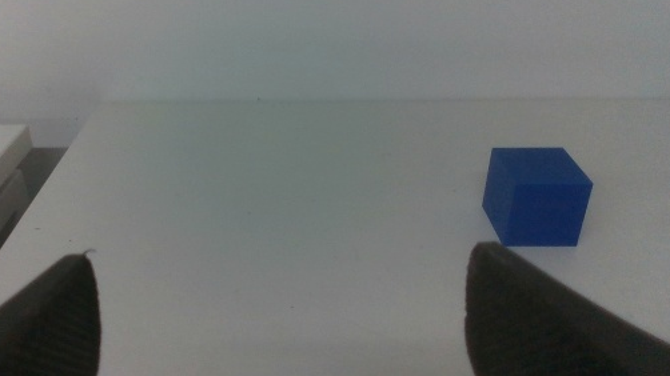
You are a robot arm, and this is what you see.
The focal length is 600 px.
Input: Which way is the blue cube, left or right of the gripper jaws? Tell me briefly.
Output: Looks like right.
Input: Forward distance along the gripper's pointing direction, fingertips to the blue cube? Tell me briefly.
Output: It's 25.3 centimeters.
